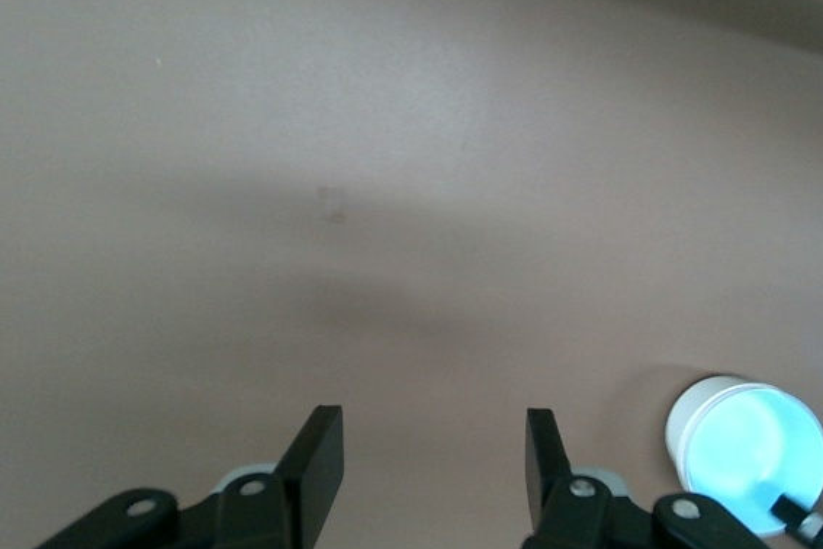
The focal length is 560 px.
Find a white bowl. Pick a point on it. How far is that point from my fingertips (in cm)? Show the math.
Where the fingertips would meet: at (433, 435), depth ≈ 16.4 cm
White bowl: at (746, 445), depth ≈ 50.2 cm
Ahead = object depth - fingertip depth = 50.2 - 16.4 = 33.8 cm
Right of the fingertips ≈ 26.0 cm
Down from the fingertips ≈ 13.8 cm
Total distance = sqrt(ahead^2 + right^2 + down^2) = sqrt(33.8^2 + 26.0^2 + 13.8^2) = 44.8 cm
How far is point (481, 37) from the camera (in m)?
0.438
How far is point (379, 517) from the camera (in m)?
0.493
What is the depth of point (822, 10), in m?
0.476
